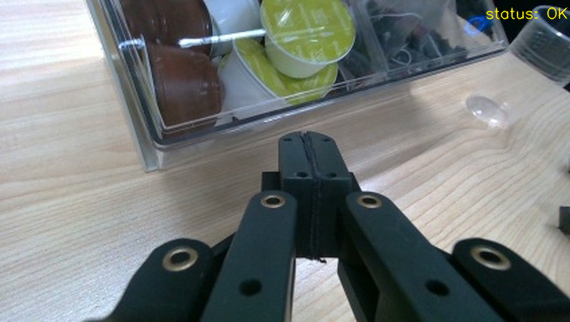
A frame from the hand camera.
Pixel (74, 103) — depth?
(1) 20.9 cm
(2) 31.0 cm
1
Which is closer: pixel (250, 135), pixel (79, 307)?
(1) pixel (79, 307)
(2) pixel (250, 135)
1
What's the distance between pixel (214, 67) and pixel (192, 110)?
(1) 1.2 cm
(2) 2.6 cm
2
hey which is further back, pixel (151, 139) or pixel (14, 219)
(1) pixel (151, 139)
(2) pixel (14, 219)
2
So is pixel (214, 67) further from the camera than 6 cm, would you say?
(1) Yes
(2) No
1
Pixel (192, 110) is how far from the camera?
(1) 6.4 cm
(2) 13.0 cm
2
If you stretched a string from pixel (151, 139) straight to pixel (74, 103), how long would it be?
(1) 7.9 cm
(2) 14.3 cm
2
